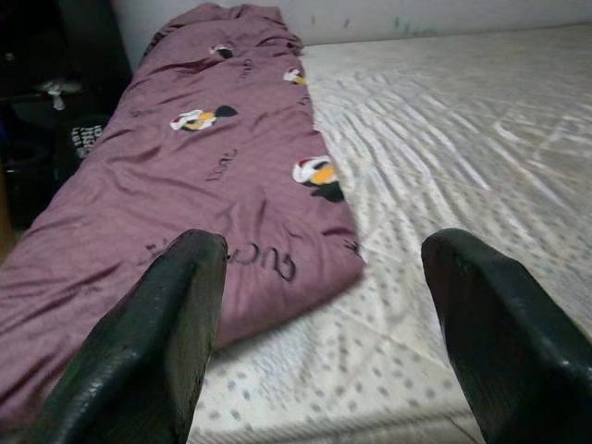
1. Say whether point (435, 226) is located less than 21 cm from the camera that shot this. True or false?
false
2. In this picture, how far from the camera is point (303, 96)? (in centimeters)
around 83.2 cm
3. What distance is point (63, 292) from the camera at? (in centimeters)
around 37.0 cm
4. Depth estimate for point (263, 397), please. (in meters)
around 0.312 m
